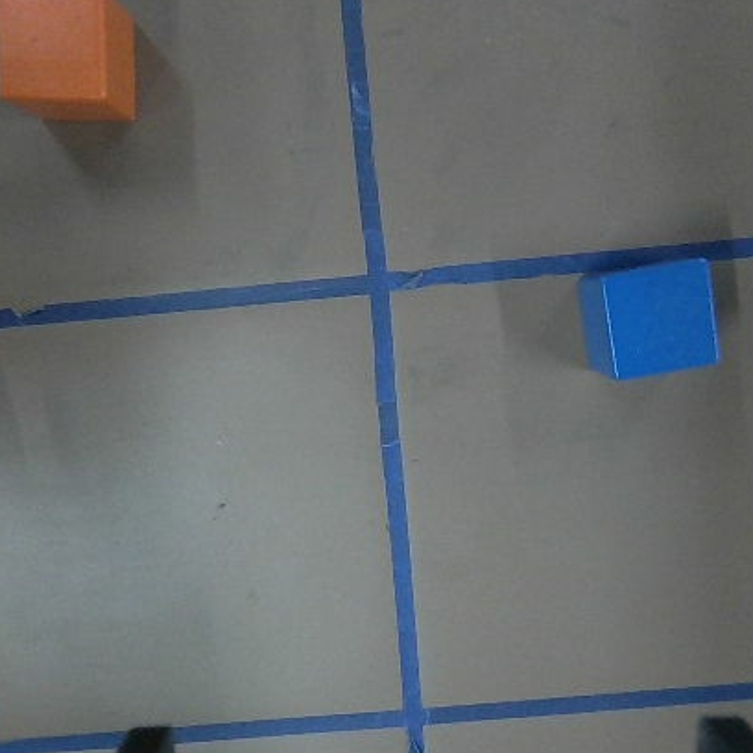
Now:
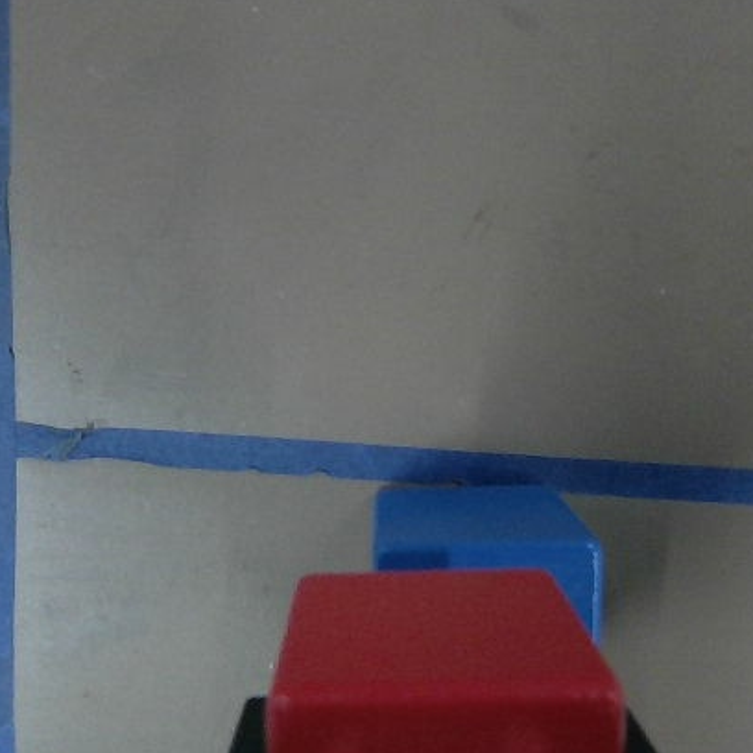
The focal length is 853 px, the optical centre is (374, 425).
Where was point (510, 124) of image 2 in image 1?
[622, 75]
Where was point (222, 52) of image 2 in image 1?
[473, 64]
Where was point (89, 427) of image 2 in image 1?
[425, 268]
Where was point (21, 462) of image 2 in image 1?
[391, 293]
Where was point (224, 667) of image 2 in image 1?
[508, 389]
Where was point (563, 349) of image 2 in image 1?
[666, 187]
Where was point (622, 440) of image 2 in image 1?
[705, 230]
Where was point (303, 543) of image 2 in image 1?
[543, 314]
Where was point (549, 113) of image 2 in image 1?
[641, 66]
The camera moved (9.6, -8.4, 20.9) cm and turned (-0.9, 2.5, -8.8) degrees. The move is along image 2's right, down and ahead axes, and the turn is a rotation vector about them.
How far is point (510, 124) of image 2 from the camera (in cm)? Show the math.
In image 1: (622, 75)
Lens distortion: small
Without the rotation = (622, 75) rotated by (0.9, -2.5, 8.8) degrees = (635, 103)
Parallax in x = 635 - 510 = 125 px
Pixels from centre = 635 - 374 = 261 px
Depth = (focal length × move right - pixels from centre × move ahead) / parallax = (853 × 9.6 - 261 × 20.9) / 125 = (8188.8 - 5454.9) / 125 = 2733.9 / 125 = 21.9 cm
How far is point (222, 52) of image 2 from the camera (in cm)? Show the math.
In image 1: (473, 64)
Lens distortion: small
Without the rotation = (473, 64) rotated by (0.9, -2.5, 8.8) degrees = (491, 67)
Parallax in x = 491 - 222 = 269 px
Pixels from centre = 491 - 374 = 117 px
Depth = (focal length × move right - pixels from centre × move ahead) / parallax = (853 × 9.6 - 117 × 20.9) / 269 = (8188.8 - 2445.3) / 269 = 5743.5 / 269 = 21.4 cm
